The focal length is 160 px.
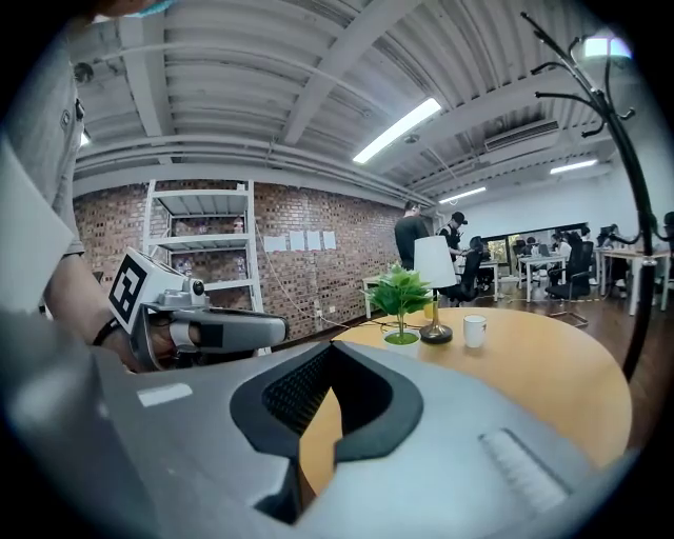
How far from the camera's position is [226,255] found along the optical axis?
185.9cm

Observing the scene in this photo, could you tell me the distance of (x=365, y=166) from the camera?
2813 mm

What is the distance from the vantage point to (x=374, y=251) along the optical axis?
3.289m

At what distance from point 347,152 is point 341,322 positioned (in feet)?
9.938

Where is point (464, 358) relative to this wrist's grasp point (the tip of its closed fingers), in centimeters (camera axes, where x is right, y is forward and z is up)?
(41.7, 25.8, -24.3)

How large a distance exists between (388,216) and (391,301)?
3.681m

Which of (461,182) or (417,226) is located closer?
(417,226)

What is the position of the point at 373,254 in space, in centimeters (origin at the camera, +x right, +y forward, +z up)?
(86.6, 327.1, 17.1)

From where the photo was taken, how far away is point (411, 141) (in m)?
1.576

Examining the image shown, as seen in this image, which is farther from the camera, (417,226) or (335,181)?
(335,181)

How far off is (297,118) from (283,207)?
1249 millimetres

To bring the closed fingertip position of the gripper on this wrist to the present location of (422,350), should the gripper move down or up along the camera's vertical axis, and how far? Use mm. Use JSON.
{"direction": "down", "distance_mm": 259}

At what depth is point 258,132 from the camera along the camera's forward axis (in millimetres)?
1784

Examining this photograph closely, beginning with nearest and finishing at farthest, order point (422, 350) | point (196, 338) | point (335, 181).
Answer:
point (196, 338) < point (422, 350) < point (335, 181)

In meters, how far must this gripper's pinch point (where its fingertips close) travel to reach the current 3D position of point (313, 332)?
2.558

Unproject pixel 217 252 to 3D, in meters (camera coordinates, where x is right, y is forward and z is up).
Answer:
(-1.457, 1.796, 0.131)

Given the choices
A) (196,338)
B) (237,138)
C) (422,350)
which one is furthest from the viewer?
(237,138)

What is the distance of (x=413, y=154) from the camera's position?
2.150m

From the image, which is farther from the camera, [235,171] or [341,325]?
[341,325]

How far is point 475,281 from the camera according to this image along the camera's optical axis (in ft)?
5.953

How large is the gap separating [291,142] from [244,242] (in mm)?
1452

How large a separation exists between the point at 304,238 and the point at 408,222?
151.3cm

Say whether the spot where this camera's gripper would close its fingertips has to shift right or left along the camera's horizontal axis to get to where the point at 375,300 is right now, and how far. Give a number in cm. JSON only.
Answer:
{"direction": "right", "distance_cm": 12.5}

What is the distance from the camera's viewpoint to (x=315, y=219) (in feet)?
8.553

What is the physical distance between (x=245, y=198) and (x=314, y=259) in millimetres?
1363

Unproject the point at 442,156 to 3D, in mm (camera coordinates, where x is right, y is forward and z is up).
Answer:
(2290, 2551, 2188)

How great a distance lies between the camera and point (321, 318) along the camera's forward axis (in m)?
2.527
